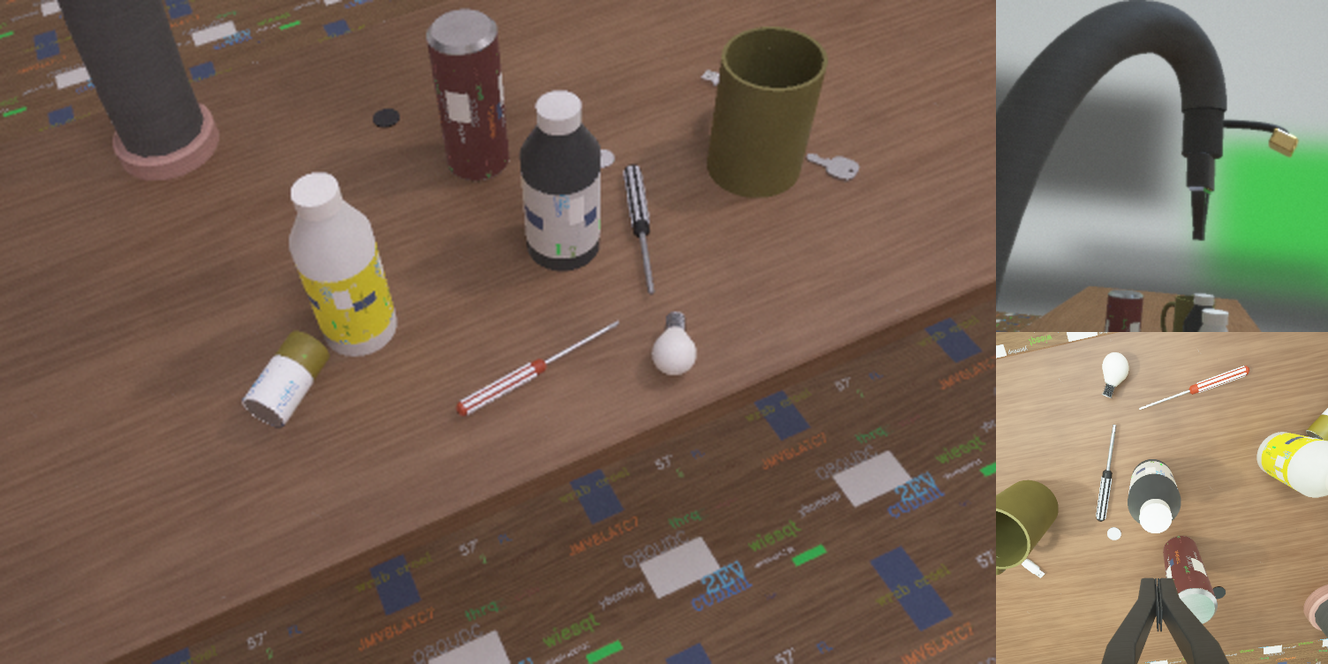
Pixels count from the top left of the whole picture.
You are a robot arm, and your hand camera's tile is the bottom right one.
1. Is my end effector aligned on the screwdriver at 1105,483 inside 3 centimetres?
nope
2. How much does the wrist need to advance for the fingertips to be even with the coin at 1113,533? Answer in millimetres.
around 216 millimetres
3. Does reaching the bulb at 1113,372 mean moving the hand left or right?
left
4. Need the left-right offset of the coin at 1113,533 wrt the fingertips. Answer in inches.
2.0 inches left
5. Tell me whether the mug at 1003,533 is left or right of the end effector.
left
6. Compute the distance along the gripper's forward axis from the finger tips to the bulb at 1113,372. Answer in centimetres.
around 19.6 centimetres
